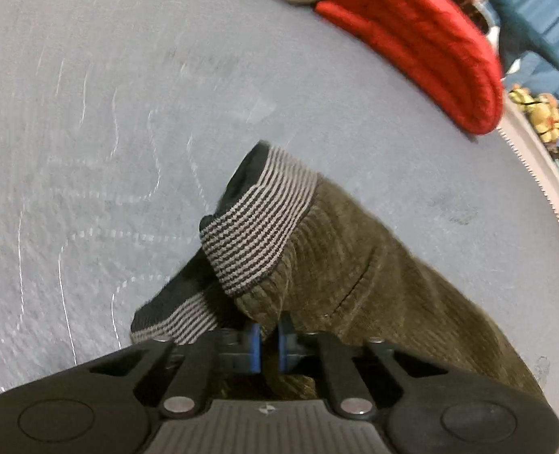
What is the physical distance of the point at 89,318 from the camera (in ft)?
0.568

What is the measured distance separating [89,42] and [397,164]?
1.588ft

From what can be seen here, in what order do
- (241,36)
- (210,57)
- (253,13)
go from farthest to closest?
(253,13) → (241,36) → (210,57)

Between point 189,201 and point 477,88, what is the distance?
2.442 ft

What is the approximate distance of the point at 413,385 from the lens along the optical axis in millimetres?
63

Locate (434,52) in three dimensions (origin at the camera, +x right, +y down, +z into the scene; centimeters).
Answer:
(39.1, -44.3, 59.5)

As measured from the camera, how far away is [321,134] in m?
0.377

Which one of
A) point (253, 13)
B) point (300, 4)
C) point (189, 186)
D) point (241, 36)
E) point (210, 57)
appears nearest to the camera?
point (189, 186)

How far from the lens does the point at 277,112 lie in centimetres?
36.0

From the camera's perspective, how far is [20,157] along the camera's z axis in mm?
195

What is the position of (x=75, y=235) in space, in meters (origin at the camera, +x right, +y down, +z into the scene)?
(-0.157, 0.005, 0.195)

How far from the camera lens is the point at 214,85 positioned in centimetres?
33.9

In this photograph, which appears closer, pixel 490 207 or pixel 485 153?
pixel 490 207

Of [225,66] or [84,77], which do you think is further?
[225,66]

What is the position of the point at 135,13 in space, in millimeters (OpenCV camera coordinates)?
(-231, -355, 362)

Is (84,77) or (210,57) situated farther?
(210,57)

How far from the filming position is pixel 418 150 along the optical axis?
49.4cm

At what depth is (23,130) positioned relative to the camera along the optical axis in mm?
206

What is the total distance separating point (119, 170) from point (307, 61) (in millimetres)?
388

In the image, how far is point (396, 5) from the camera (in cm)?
54.7

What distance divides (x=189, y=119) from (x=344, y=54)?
0.444 m

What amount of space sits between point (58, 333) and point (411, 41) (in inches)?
33.98

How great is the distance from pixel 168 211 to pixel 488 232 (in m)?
0.570
